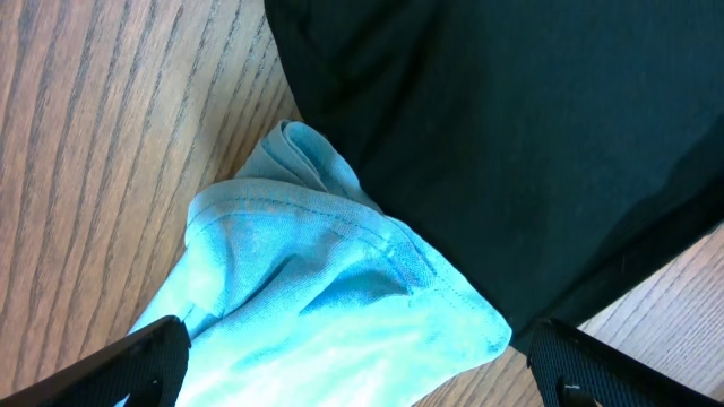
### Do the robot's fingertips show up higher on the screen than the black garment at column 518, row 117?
no

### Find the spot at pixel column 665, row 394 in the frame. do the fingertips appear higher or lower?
higher

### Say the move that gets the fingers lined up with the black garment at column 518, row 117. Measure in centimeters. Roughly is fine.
8 cm right / 4 cm up

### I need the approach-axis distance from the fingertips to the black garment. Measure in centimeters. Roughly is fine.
10 cm

